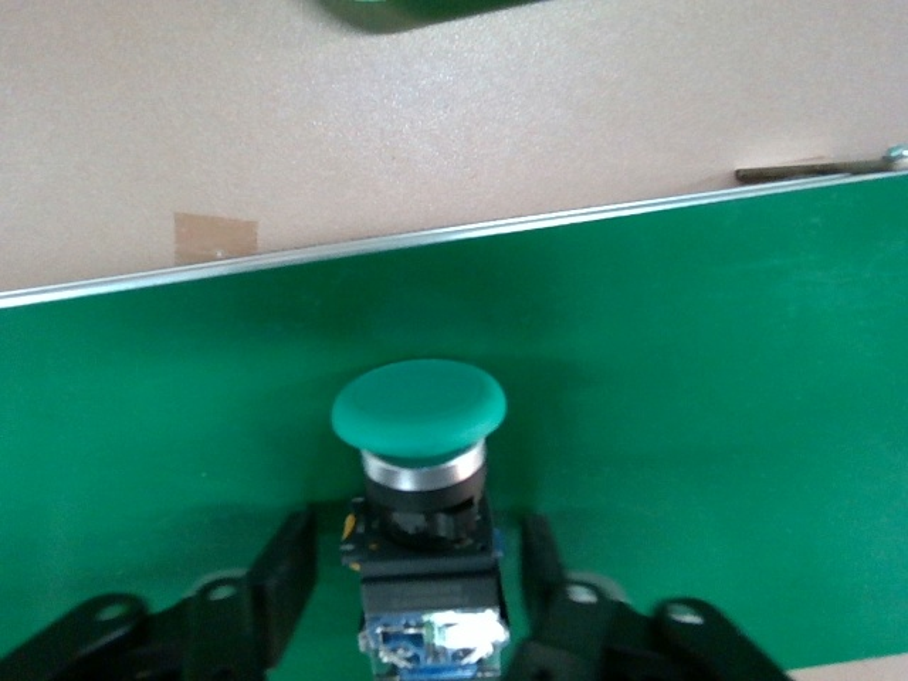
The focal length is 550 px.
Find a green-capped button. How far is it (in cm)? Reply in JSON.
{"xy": [414, 412], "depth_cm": 11.9}
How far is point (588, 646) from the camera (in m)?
0.095
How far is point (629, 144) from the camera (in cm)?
19.2
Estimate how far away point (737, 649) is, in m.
0.096
